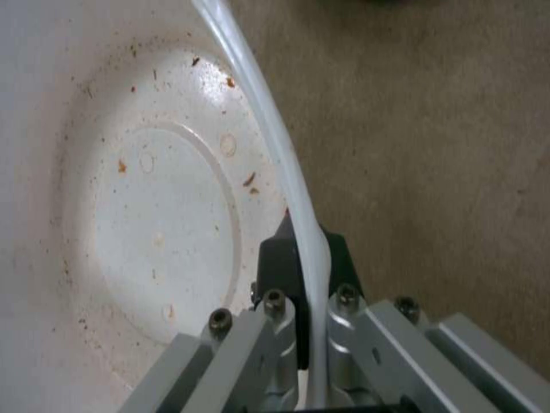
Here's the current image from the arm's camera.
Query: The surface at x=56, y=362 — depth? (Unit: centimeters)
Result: roughly 19.0cm
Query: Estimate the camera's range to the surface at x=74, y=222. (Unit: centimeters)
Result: roughly 19.7cm
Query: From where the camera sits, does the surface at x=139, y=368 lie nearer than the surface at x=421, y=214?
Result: yes
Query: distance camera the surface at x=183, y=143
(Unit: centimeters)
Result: roughly 17.9cm
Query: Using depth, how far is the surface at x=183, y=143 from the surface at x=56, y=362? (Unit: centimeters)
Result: roughly 14.3cm
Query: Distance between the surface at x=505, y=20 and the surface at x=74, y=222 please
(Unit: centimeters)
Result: roughly 75.2cm
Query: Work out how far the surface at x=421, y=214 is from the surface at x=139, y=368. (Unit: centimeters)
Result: roughly 62.1cm
